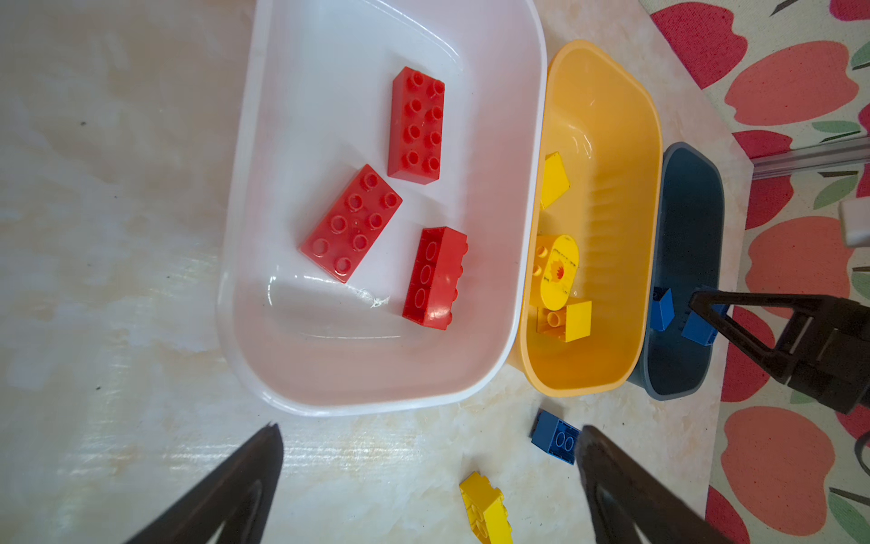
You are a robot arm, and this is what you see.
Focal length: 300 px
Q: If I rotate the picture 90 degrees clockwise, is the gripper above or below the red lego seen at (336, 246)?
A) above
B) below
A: B
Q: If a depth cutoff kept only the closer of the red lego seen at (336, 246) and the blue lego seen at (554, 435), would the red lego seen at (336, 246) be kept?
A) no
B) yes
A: B
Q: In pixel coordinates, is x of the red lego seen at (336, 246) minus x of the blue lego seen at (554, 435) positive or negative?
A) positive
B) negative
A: B
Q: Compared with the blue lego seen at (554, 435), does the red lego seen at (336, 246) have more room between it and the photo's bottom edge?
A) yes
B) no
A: A
